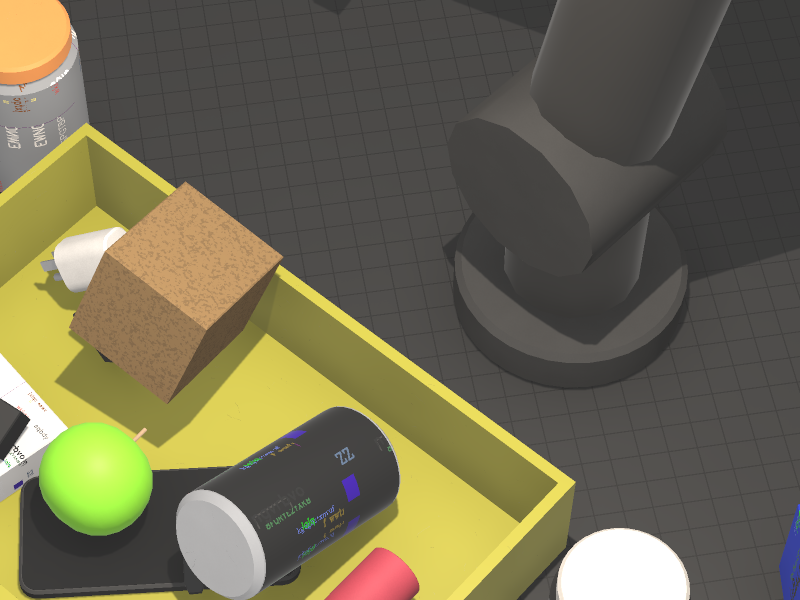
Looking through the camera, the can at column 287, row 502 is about 4.3 ft away.
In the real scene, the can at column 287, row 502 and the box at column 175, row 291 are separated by 0.4 ft, point to point.
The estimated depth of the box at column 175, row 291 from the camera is 4.4 ft.
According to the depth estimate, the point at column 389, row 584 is 4.5 ft from the camera.
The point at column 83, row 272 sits 4.8 ft from the camera.
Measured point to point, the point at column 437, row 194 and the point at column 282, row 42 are 0.5 ft apart.
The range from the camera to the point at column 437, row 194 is 5.1 ft.
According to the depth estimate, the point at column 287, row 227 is 5.0 ft from the camera.
